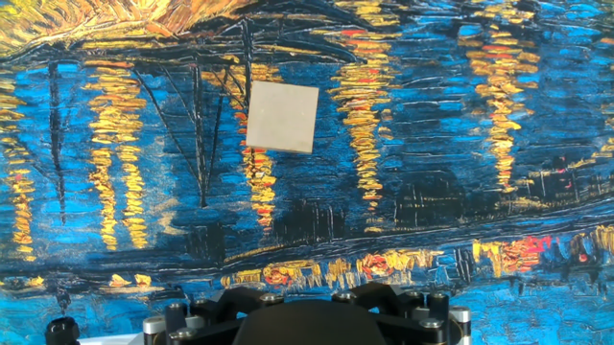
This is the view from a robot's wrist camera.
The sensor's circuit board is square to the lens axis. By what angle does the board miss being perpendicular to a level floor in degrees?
89
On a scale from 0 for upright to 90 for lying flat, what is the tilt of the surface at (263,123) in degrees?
87
